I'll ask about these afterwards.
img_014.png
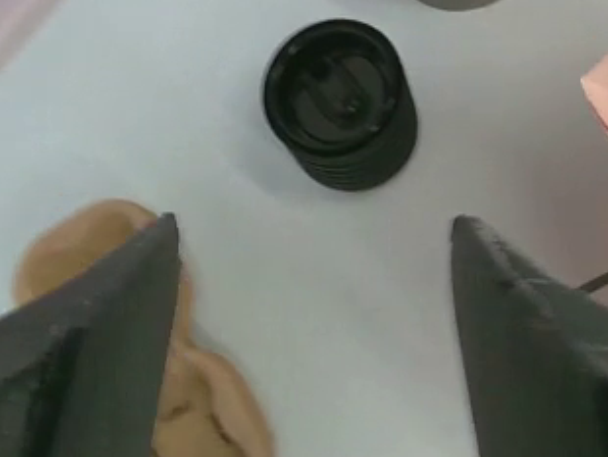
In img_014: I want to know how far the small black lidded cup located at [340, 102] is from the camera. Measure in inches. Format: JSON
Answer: {"estimate_in": 19}
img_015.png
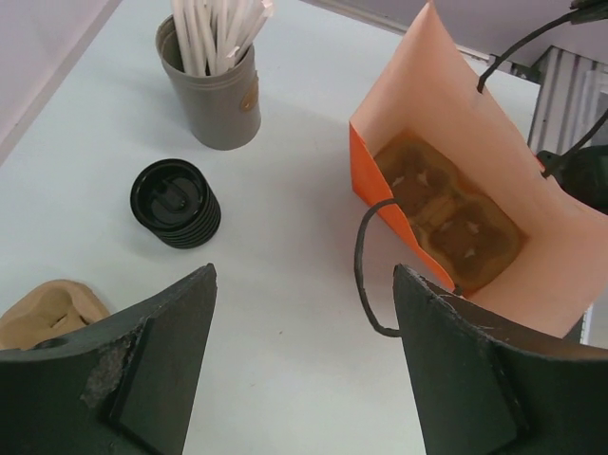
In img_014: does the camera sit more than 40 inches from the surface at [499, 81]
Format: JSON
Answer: {"estimate": false}
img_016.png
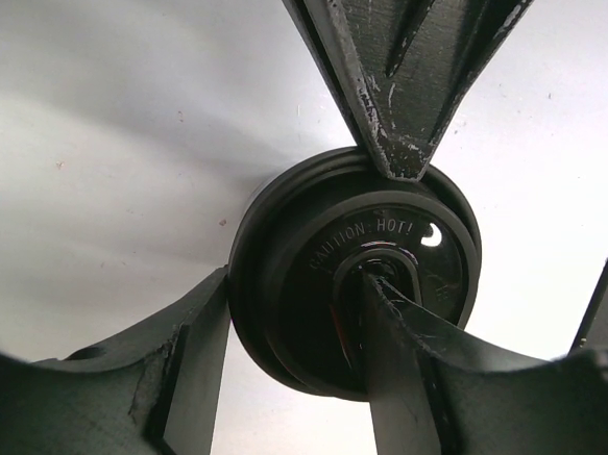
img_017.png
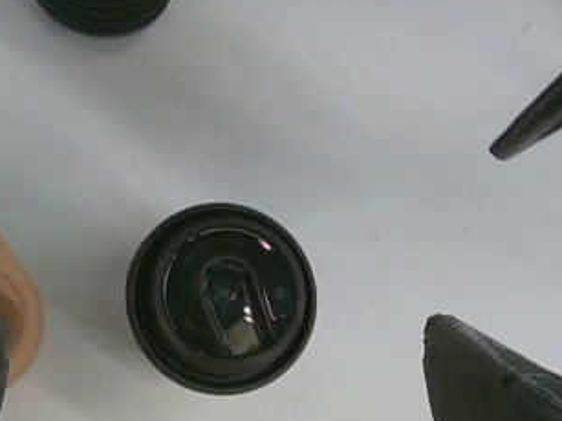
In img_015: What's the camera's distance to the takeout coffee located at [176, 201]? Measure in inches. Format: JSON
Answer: {"estimate_in": 17}
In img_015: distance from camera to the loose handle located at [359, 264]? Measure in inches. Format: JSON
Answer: {"estimate_in": 20}
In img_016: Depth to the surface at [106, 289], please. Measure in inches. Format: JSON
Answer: {"estimate_in": 9}
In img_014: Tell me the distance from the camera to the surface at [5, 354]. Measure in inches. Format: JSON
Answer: {"estimate_in": 3}
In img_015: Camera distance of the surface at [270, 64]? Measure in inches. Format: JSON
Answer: {"estimate_in": 23}
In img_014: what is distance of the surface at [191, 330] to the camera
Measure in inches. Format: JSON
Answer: {"estimate_in": 21}
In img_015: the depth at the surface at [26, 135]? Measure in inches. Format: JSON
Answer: {"estimate_in": 21}
